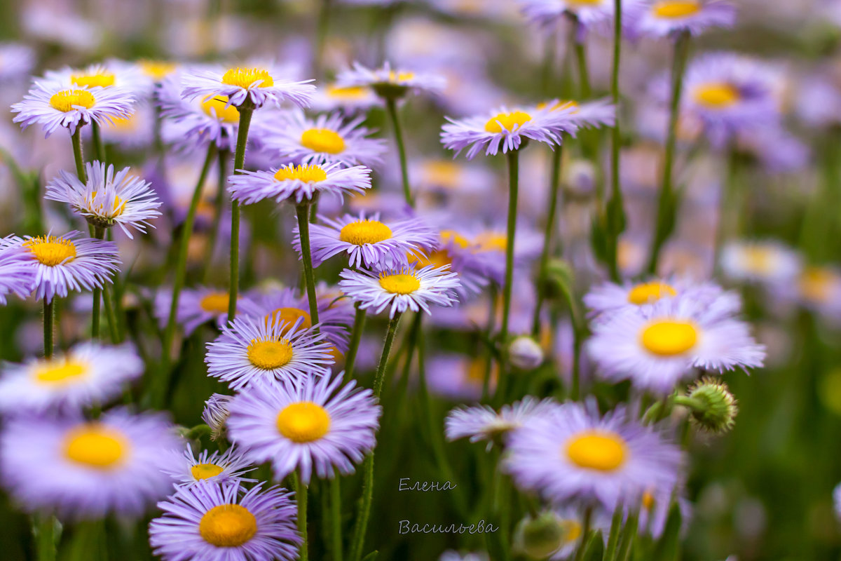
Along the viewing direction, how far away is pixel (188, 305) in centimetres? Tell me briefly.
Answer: That's 38.7 cm.
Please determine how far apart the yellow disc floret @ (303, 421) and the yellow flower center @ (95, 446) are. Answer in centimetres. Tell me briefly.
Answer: Looks like 5.8 cm.
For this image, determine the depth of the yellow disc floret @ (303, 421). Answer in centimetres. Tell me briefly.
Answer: It's roughly 27.7 cm from the lens.
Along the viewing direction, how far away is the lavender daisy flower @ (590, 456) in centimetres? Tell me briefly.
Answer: Depth: 25.5 cm.
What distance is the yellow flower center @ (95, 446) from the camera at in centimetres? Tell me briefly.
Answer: 23.4 cm.
